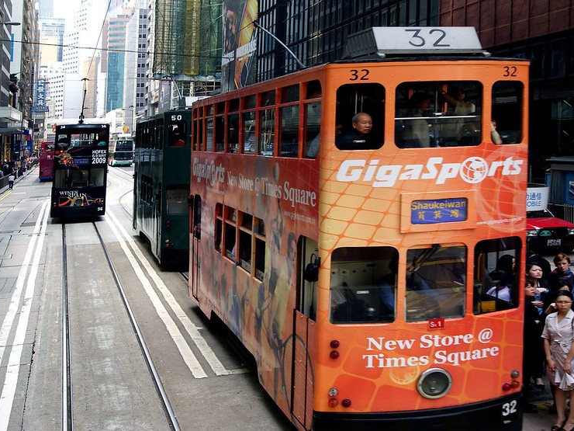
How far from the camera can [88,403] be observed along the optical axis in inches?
352

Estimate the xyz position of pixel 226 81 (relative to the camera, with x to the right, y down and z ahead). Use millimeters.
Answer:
(-5639, -12354, 68837)

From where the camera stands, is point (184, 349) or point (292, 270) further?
point (184, 349)

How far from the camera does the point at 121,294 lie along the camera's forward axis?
15.4 m

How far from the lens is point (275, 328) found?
26.2 feet

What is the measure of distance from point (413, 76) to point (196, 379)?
17.5 ft

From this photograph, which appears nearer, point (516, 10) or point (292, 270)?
point (292, 270)

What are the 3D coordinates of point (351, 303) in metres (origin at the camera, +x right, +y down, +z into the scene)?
(0.57, 0.77, 6.53)

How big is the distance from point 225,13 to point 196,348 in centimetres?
5862

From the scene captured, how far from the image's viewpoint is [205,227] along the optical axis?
38.7 ft

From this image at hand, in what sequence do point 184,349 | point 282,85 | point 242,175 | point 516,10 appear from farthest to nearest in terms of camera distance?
point 516,10 > point 184,349 > point 242,175 > point 282,85

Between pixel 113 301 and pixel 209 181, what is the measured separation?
15.0 feet

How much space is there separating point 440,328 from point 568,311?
1.74m

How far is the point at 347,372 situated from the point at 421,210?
1559mm

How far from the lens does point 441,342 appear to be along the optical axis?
656cm

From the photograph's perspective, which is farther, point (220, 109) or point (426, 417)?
point (220, 109)

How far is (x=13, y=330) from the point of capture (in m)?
12.4

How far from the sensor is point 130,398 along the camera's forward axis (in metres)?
9.12

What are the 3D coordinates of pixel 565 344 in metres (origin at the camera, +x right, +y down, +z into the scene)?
(2.81, 1.30, 7.47)

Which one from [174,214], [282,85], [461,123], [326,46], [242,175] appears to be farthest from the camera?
[326,46]

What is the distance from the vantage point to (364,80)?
6314 mm

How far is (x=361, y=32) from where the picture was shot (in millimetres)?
7317

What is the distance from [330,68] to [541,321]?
164 inches
